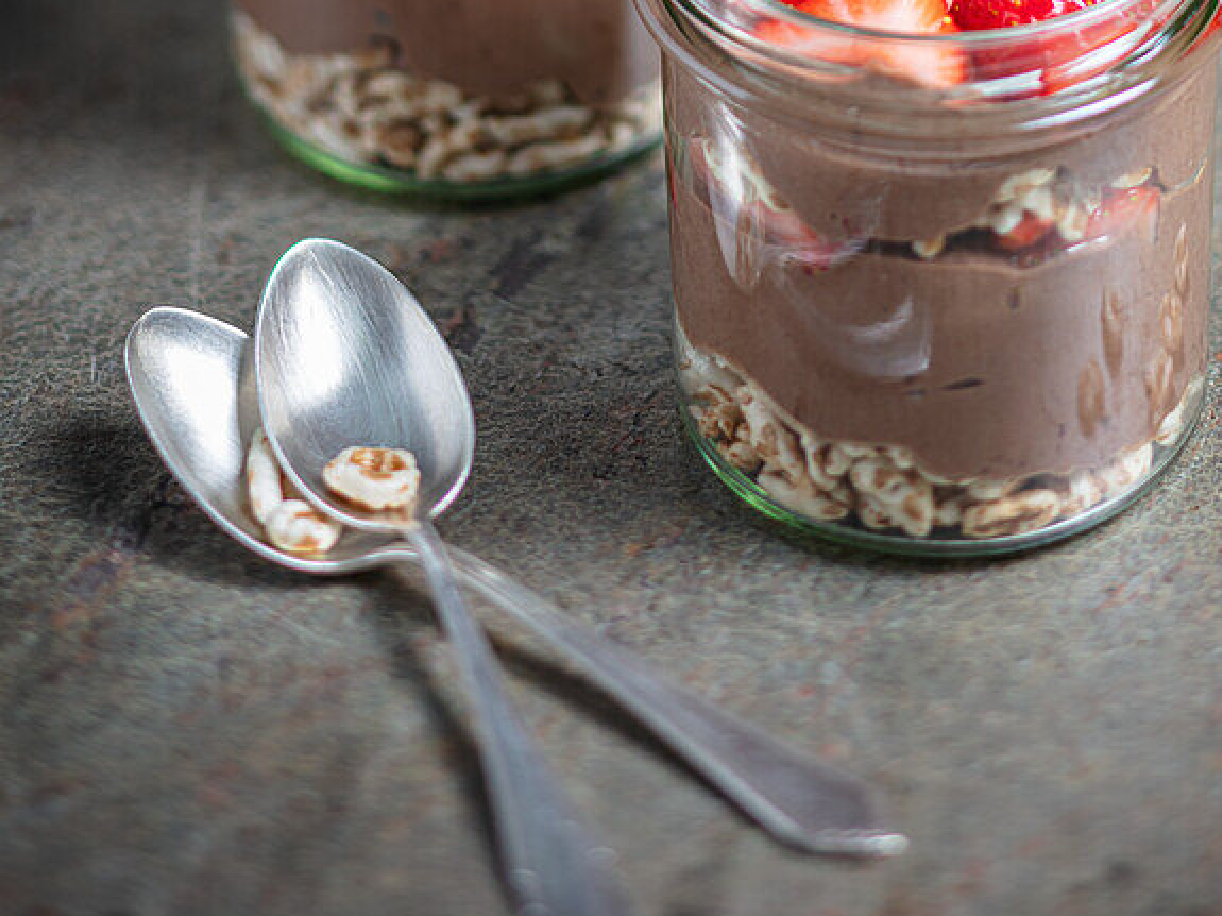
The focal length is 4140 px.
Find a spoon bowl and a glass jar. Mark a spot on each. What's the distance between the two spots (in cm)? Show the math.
Spoon bowl: pixel (358, 377), depth ≈ 56.2 cm
Glass jar: pixel (931, 226), depth ≈ 52.3 cm
Offset in the image plane ≈ 8.0 cm
Depth offset = 56.2 - 52.3 = 3.9 cm
Distance = sqrt(offset in the image plane^2 + depth offset^2) = sqrt(8.0^2 + 3.9^2) = 8.9 cm
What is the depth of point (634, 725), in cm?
53.1
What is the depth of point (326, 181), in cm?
62.8
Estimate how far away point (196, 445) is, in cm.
55.8
